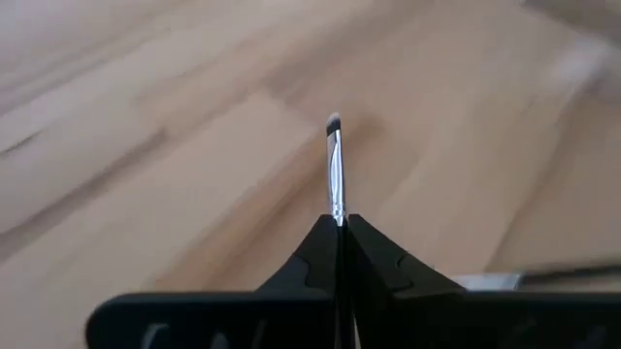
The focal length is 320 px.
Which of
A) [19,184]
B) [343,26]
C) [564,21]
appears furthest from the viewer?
[564,21]

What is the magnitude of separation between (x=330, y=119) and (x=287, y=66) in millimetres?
44

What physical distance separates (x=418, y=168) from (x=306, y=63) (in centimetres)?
8.4

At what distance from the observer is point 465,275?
12.0 centimetres

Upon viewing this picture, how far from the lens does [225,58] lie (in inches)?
6.75

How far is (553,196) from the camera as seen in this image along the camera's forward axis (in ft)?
0.46

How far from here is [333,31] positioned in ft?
0.62

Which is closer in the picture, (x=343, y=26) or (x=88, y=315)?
(x=88, y=315)

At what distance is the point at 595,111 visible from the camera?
17.1cm

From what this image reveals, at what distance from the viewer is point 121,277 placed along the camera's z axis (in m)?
0.11

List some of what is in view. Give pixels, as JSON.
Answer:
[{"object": "silver ferrule", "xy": [338, 198]}]

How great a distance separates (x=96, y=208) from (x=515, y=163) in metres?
0.18

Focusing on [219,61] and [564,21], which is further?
[564,21]

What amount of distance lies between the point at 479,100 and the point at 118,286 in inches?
7.37

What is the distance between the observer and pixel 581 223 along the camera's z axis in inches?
5.31

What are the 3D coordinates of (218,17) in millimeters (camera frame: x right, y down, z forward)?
(-57, -97, 189)

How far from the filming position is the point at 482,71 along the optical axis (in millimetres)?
181

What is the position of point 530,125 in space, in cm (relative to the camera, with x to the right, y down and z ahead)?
(11.3, -2.7, 16.2)
